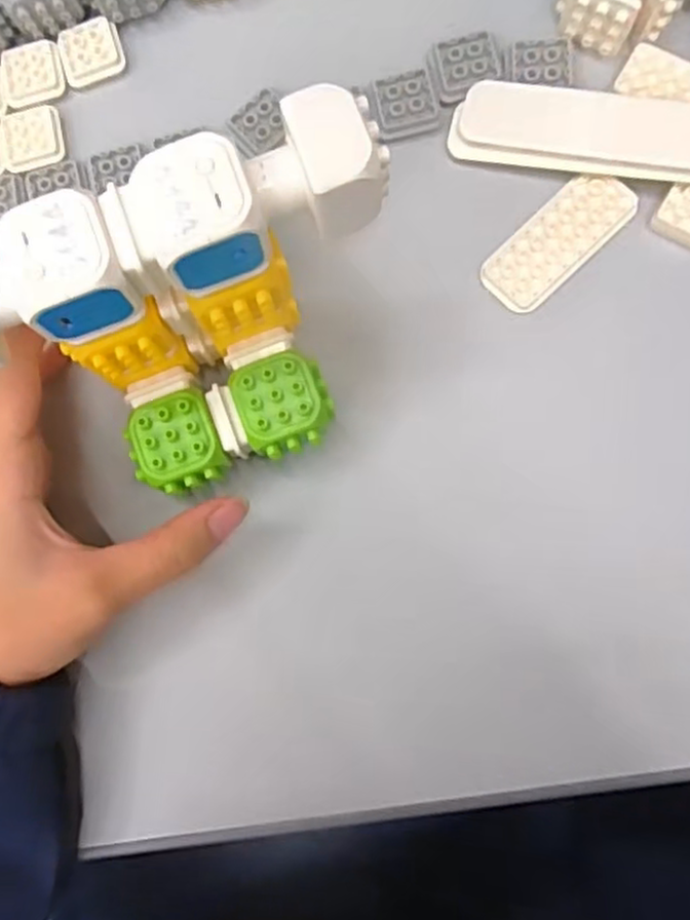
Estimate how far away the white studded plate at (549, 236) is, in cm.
29.8
